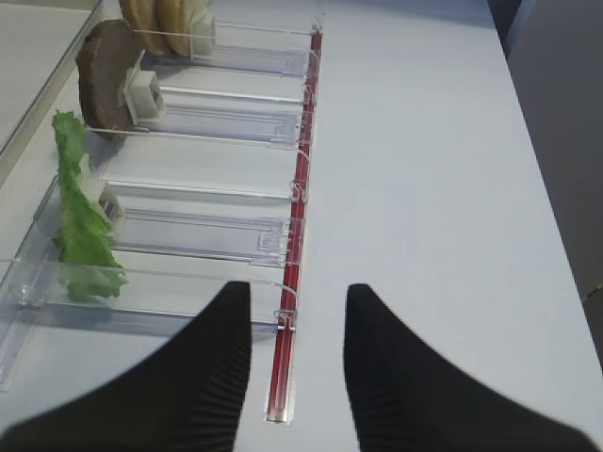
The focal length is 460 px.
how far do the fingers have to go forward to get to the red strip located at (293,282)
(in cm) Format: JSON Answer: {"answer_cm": 17.0}
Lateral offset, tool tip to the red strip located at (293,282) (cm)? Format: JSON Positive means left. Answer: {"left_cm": 0.6}
